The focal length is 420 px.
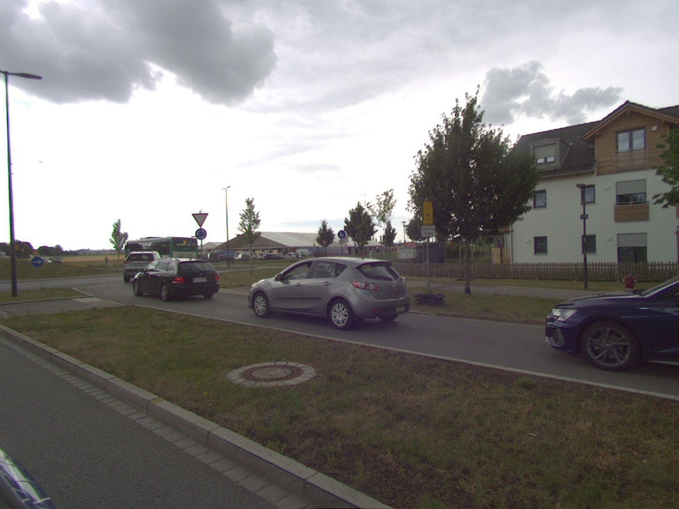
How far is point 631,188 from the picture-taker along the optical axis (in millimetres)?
23488

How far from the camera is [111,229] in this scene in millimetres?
51185

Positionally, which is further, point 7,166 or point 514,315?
point 7,166

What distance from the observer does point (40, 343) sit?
7.21 metres

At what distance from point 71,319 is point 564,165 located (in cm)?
2637

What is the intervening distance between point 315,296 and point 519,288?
40.5 feet

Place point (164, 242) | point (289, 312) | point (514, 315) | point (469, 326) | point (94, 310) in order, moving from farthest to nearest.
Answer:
1. point (164, 242)
2. point (94, 310)
3. point (514, 315)
4. point (289, 312)
5. point (469, 326)

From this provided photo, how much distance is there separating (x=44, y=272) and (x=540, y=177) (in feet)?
102

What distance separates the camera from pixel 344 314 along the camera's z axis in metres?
8.38

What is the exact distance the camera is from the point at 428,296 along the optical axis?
1175 centimetres

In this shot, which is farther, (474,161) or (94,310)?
(474,161)

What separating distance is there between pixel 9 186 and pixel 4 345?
11133mm

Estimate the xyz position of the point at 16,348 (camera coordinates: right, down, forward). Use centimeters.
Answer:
(-555, 157, 733)

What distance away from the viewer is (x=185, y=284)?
45.1 ft

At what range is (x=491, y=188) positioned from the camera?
45.3 ft

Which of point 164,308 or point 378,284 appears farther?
point 164,308

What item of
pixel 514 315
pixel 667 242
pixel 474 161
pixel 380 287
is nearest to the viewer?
pixel 380 287

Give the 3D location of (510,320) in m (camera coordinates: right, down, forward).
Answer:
(3.86, 1.43, 9.50)

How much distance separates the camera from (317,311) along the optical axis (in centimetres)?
892

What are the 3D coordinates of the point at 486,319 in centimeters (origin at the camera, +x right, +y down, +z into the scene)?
(339, 145, 971)

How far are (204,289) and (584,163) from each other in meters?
22.9

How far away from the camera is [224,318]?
10548 mm

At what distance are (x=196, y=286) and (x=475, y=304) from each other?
883cm
